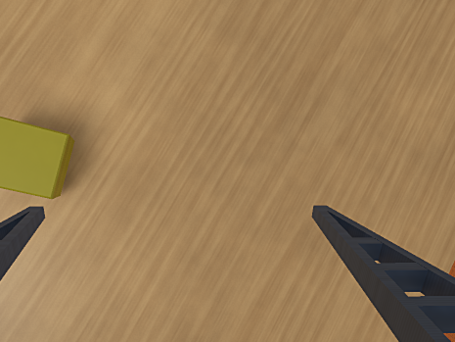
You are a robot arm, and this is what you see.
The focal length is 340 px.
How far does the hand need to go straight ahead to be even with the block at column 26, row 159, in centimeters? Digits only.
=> 8.3
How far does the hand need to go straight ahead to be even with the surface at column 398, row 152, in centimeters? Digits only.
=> 18.2
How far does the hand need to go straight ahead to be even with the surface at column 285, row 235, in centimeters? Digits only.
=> 13.4
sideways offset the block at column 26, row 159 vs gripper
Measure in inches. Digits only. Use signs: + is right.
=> -3.4
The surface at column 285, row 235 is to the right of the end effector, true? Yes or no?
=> Yes
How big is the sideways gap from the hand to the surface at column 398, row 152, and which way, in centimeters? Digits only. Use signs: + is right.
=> 19.5
